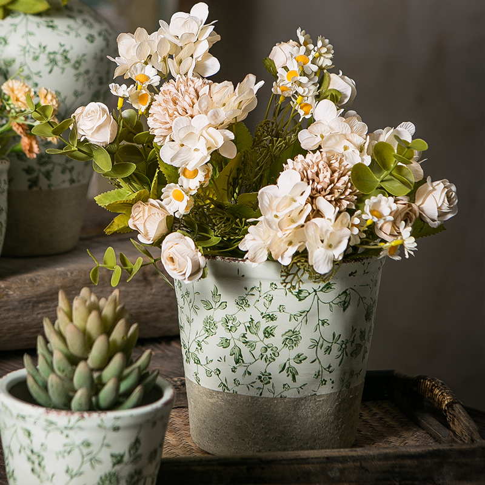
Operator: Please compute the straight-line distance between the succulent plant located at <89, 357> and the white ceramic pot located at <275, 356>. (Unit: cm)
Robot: 17.2
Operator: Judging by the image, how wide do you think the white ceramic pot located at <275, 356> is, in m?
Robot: 0.180
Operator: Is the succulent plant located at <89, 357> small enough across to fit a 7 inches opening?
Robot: Yep.
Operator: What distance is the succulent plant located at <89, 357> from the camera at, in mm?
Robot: 641
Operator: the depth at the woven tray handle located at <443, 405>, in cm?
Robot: 83.4
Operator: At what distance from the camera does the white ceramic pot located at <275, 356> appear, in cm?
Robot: 75.1
